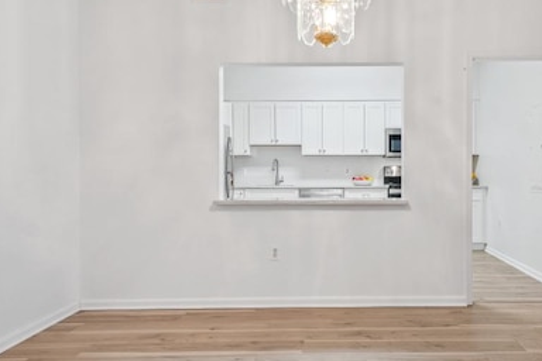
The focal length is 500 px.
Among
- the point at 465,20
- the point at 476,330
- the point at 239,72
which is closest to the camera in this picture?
the point at 476,330

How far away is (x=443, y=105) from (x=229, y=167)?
385 cm

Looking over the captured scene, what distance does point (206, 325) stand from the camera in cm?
393

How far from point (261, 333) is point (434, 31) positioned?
285 centimetres

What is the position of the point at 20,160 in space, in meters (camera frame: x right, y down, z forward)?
(-1.73, -0.14, 3.74)

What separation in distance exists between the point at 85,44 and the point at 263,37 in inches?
59.6

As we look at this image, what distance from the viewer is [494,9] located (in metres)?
4.08

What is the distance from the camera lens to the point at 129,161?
4.48 metres

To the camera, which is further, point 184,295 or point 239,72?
point 239,72

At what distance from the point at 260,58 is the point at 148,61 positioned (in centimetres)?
95

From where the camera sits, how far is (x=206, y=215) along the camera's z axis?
4.43 metres

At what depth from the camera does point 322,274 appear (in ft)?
14.2

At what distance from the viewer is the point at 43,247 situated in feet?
13.2

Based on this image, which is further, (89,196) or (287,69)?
(287,69)

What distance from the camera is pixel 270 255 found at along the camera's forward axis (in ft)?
14.4

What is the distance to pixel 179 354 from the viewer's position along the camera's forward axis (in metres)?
3.32

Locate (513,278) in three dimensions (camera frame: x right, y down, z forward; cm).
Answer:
(263, 107, 515)

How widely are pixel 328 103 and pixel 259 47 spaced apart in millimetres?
3276

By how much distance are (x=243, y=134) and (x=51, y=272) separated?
13.0 feet

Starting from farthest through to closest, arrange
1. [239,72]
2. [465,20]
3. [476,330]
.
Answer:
1. [239,72]
2. [465,20]
3. [476,330]

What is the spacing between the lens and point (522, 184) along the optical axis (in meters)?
5.55

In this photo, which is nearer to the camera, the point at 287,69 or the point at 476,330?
the point at 476,330

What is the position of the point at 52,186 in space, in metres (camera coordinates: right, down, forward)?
(-1.68, 0.05, 4.14)
